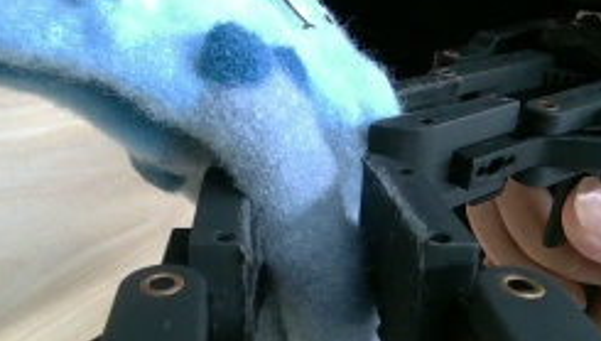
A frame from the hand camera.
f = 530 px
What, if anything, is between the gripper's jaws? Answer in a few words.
A fuzzy light blue fabric item
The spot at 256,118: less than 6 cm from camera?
no
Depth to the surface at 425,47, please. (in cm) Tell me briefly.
Estimated at 59 cm.
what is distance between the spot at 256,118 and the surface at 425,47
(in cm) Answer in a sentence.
It comes to 53 cm.
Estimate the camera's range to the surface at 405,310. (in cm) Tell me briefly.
Somewhere near 8 cm.
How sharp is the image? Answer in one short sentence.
The image is rather soft and slightly blurry.
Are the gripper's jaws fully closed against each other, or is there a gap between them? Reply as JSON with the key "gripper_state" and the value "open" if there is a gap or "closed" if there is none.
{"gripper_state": "open"}
